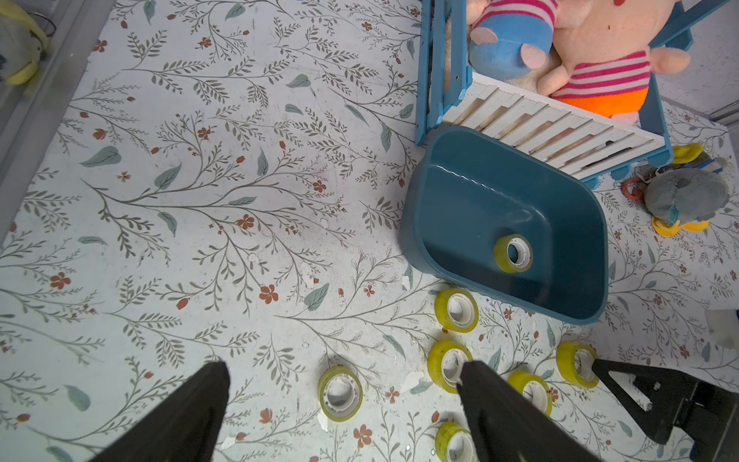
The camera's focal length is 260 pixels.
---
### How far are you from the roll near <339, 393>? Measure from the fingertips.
19.9 cm in a straight line.

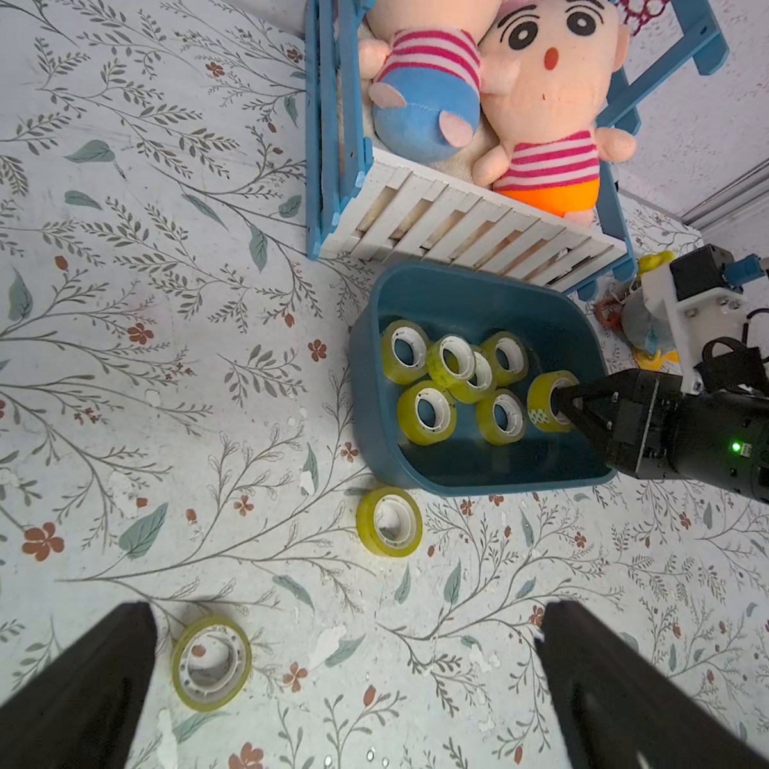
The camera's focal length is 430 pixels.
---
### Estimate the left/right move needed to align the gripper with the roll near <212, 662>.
8.6 cm to the left or so.

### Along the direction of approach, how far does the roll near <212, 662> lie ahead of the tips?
9.3 cm.

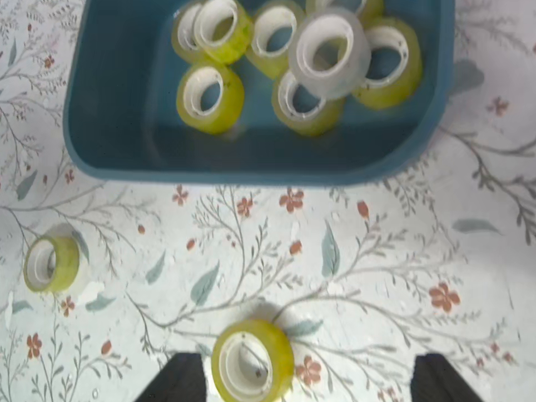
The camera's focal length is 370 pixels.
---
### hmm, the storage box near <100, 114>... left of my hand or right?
Pretty sure it's left.

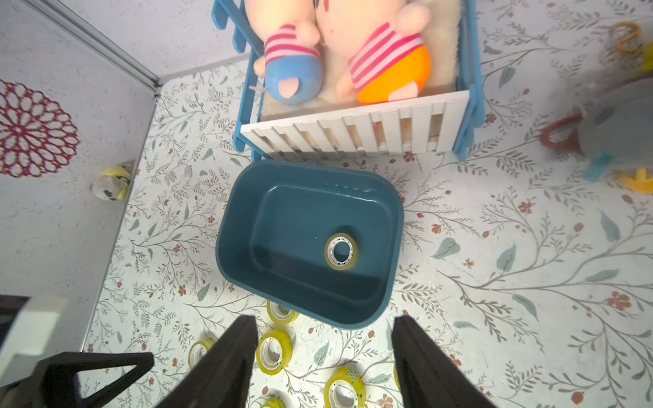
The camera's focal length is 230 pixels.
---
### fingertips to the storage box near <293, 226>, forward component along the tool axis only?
24.4 cm.

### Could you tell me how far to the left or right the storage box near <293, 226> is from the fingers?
About 4.9 cm to the left.

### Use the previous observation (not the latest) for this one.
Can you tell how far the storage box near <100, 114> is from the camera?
Roughly 27.2 cm.

